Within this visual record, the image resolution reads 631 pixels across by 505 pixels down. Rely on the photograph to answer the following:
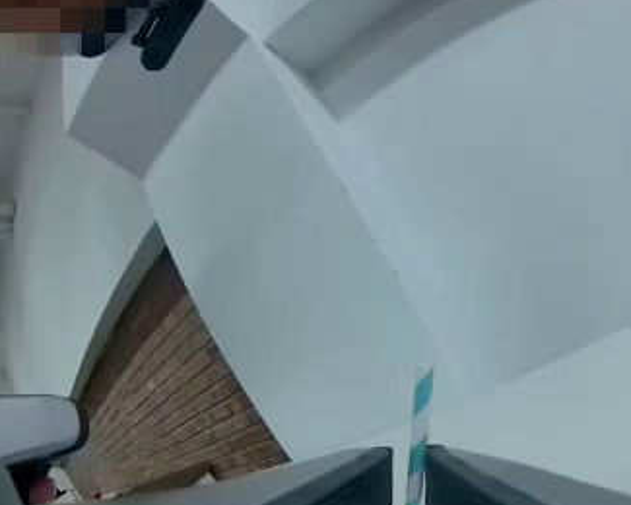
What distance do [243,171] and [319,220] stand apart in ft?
0.554

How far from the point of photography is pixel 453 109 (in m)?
0.491

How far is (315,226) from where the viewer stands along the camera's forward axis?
440 mm

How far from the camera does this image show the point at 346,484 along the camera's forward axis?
7.0 cm

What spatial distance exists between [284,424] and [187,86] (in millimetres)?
664

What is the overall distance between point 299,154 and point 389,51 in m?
0.329

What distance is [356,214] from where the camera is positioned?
1.329ft

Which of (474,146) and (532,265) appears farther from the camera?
(474,146)

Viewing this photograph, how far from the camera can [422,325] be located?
0.363 metres

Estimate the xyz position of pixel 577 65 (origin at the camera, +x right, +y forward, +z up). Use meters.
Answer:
(0.441, 0.365, 0.375)

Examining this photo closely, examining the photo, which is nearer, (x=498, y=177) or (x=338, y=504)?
(x=338, y=504)

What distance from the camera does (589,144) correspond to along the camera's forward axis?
366 mm

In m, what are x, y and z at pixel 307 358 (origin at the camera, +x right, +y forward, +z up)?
(-0.018, 0.467, -0.170)

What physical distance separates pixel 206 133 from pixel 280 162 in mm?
191

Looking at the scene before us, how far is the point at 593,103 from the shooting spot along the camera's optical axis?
1.168 feet

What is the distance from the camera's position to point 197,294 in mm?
598

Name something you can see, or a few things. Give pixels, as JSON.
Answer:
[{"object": "straw", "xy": [412, 472]}]
